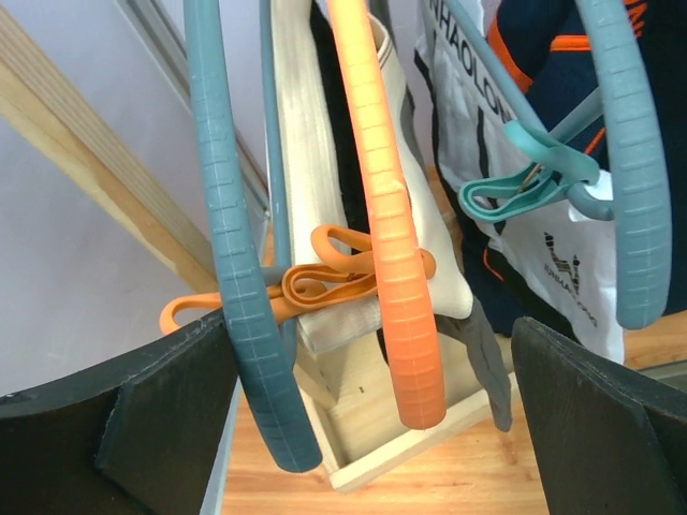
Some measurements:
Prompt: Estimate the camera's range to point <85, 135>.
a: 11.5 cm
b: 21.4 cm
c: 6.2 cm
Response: b

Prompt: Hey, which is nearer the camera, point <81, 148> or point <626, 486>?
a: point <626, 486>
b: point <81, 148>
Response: a

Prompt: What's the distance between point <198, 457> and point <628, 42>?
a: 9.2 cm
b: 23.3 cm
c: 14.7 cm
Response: c

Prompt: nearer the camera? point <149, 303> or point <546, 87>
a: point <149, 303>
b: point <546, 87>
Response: b

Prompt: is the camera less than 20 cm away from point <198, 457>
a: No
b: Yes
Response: b

